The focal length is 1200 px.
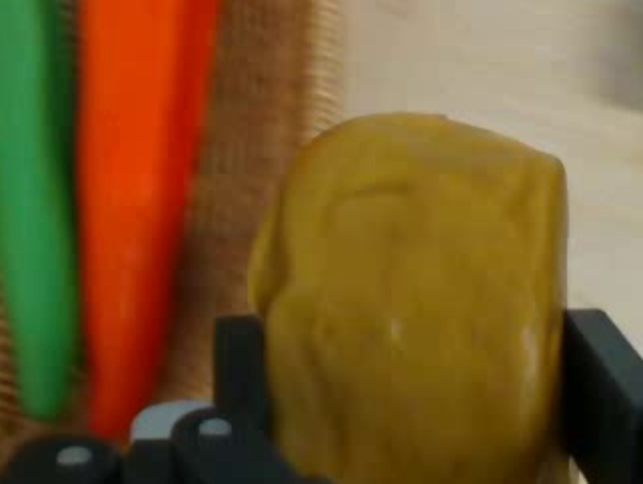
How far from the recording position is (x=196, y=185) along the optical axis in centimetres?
35.3

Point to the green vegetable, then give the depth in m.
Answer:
[6, 57], 0.343 m

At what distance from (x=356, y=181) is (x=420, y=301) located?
2.4 cm

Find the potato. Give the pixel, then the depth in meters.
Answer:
(414, 329), 0.171 meters

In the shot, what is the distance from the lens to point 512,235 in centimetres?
17.7

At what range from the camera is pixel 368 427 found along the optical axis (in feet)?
0.556

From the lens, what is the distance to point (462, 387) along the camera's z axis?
0.169 m

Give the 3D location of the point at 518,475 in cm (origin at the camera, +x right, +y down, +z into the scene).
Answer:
(2.7, 3.2, 16.9)

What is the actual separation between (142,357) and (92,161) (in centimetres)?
5.8

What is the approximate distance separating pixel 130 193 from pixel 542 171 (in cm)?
16.6

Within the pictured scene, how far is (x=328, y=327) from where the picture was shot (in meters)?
0.173

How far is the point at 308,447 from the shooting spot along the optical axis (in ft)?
0.564

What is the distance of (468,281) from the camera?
17.4cm

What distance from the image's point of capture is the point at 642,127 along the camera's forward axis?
15.03 inches

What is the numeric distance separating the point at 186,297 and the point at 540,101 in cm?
12.9

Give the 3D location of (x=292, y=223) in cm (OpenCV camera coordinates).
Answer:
(-0.4, -0.3, 18.7)

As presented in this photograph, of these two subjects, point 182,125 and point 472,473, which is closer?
point 472,473

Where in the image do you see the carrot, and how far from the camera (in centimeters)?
[146, 79], 33.8 centimeters

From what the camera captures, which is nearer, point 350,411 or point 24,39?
point 350,411
